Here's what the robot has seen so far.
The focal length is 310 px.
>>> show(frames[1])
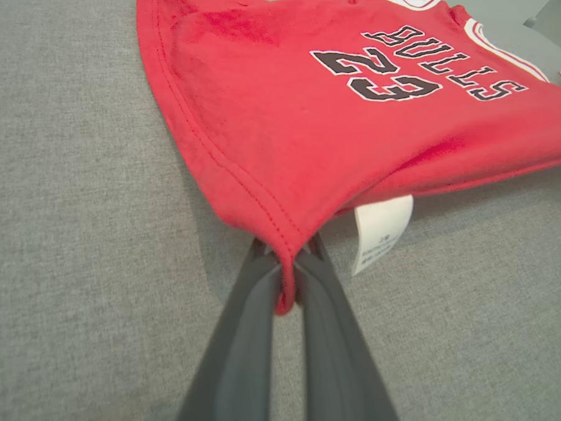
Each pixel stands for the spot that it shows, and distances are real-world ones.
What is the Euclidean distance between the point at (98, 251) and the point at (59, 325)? Around 0.036 m.
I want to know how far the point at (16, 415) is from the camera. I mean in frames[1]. 0.118 m.
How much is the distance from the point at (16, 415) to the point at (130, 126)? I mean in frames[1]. Around 0.152 m, point to point.
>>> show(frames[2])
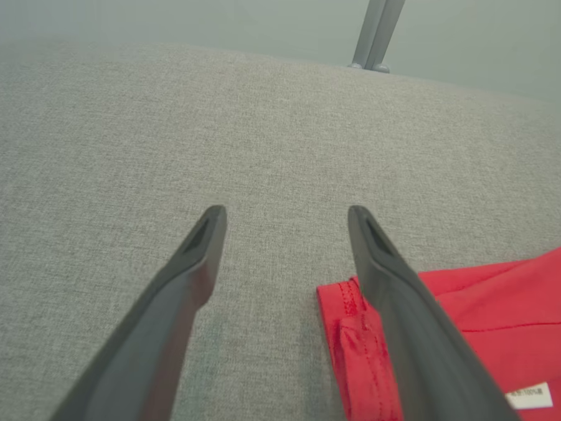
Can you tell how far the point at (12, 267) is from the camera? Looks like 0.167 m.
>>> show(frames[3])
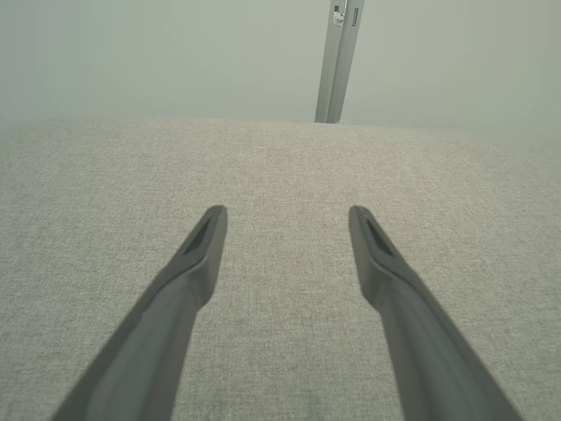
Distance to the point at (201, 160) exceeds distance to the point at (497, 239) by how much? I'd say 0.067 m.
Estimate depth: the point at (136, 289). 0.199 m or so.
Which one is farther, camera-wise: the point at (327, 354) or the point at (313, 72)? It's the point at (313, 72).
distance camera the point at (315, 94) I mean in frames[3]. Estimated at 0.733 m.
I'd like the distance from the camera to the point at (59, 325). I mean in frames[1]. Somewhere near 0.134 m.
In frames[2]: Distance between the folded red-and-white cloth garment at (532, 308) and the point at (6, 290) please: That's roughly 0.288 m.
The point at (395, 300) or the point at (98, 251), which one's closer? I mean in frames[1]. It looks like the point at (98, 251) is nearer.
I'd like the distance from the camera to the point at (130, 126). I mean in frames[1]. Roughly 0.186 m.
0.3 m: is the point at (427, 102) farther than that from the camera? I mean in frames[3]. yes
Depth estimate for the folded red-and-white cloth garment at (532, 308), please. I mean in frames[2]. 0.166 m, roughly.
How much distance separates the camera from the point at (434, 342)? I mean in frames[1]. The point at (434, 342) sits about 0.175 m away.
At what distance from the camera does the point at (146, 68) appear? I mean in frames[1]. That's 0.207 m.
